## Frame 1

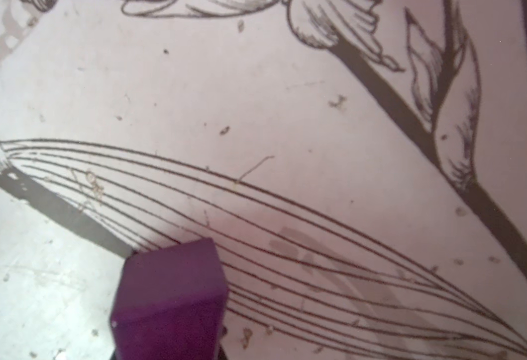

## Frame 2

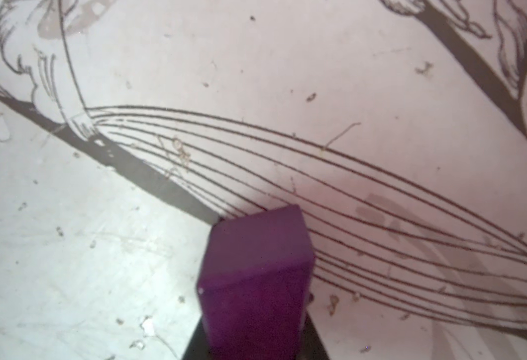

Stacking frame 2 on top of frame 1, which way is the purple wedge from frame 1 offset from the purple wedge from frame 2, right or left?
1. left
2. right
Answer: 1
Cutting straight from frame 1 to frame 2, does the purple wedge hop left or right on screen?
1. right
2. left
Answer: 1
